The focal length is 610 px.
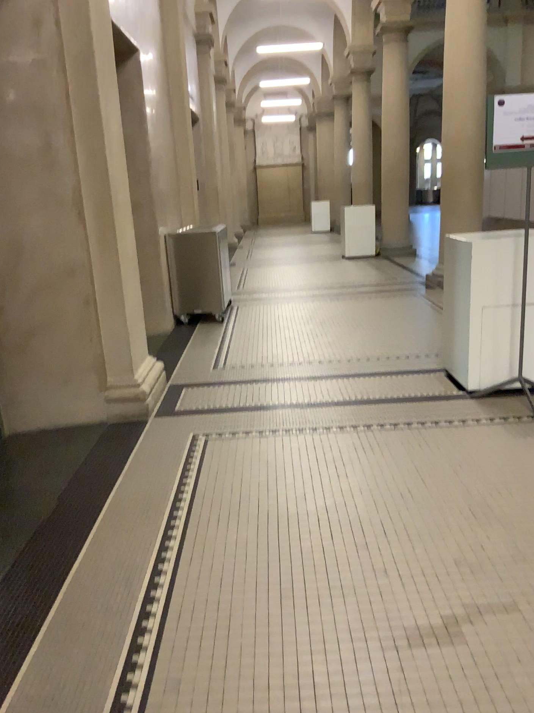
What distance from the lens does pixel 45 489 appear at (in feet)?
10.1

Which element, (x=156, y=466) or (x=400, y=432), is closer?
(x=156, y=466)

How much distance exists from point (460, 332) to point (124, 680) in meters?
3.07

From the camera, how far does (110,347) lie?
155 inches

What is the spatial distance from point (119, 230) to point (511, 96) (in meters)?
2.43

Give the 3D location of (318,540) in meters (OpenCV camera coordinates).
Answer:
(0.21, 0.74, 2.46)

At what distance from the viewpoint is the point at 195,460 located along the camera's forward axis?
3272 millimetres

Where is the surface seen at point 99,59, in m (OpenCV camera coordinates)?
(-0.97, -1.71, 3.51)

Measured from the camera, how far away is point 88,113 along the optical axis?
3.54m

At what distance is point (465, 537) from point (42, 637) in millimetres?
1602

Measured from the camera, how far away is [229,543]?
2481 millimetres

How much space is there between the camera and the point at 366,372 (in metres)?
4.61

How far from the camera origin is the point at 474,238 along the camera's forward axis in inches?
150

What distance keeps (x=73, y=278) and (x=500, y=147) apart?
8.63ft

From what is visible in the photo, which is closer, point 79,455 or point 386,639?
point 386,639

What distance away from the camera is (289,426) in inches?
145

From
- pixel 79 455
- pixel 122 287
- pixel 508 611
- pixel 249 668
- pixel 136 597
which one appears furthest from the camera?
pixel 122 287

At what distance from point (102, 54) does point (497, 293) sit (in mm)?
2773

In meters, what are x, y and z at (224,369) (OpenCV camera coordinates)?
(-0.34, 0.11, 4.87)

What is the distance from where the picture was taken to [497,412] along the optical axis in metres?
3.72

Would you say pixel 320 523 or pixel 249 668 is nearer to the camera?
pixel 249 668

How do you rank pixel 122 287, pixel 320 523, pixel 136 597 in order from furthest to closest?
pixel 122 287 > pixel 320 523 > pixel 136 597

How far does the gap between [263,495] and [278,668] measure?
1079 mm
